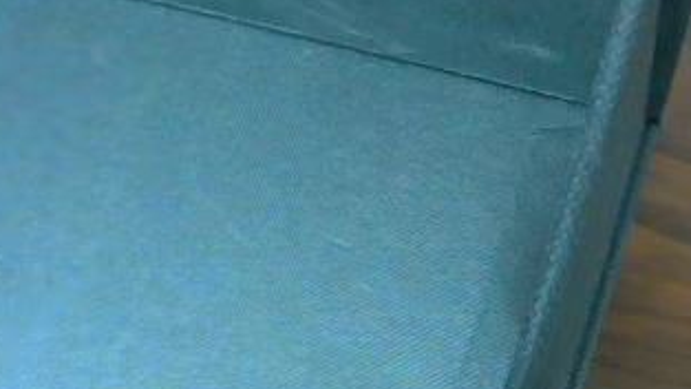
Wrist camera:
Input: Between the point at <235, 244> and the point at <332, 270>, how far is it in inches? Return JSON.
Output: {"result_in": 0.9}
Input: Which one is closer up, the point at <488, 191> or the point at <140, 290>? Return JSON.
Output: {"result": "point at <488, 191>"}
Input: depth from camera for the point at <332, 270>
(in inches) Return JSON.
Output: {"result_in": 6.1}
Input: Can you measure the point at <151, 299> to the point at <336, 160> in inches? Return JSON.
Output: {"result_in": 2.1}
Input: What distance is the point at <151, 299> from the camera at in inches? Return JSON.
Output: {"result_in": 6.7}
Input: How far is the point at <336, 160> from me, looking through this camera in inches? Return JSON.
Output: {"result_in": 6.2}
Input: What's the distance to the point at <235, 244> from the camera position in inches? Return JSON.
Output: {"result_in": 6.4}
